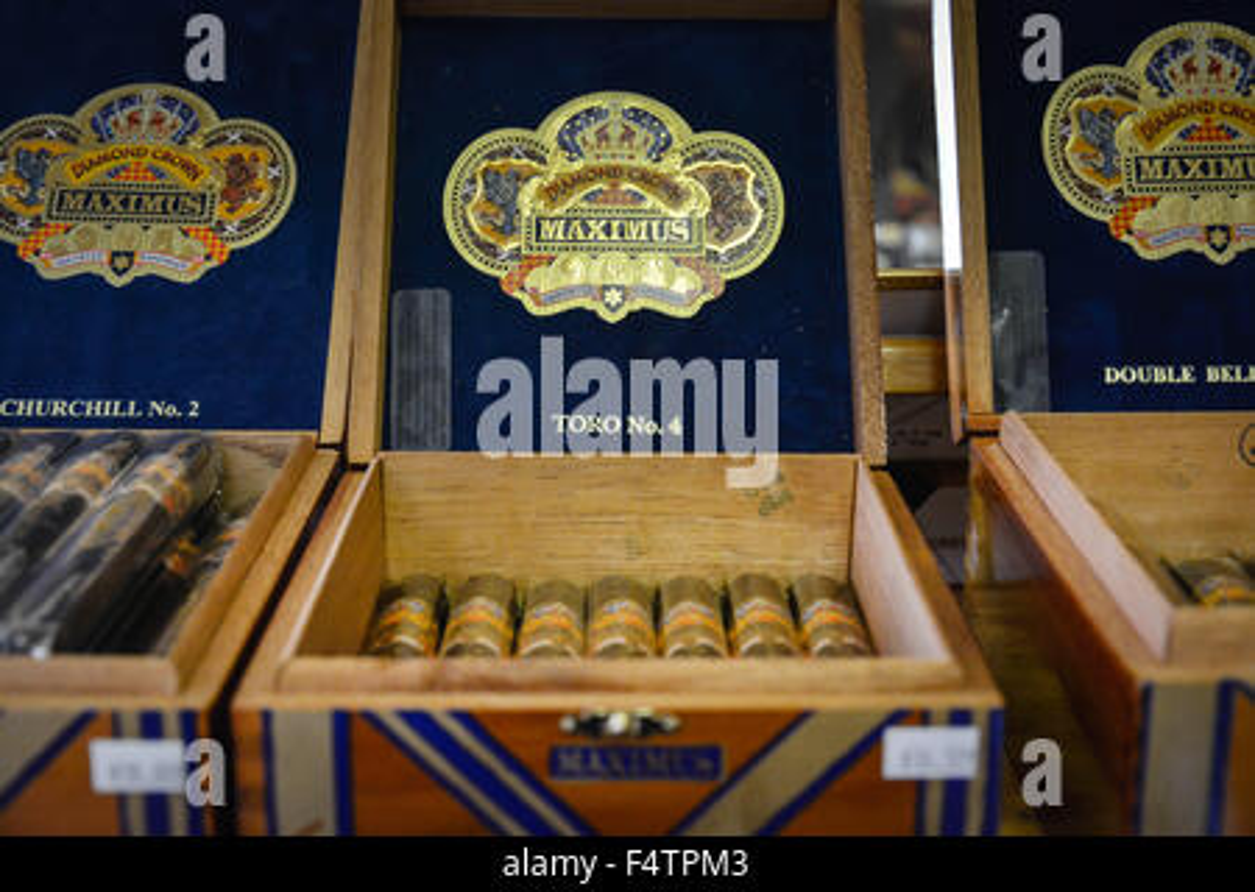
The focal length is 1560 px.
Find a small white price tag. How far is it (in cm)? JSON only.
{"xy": [932, 754], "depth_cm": 43.0}
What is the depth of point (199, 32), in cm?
62.2
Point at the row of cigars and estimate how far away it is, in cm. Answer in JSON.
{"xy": [620, 620], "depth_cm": 52.9}
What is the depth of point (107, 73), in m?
0.62
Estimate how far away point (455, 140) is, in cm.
61.6
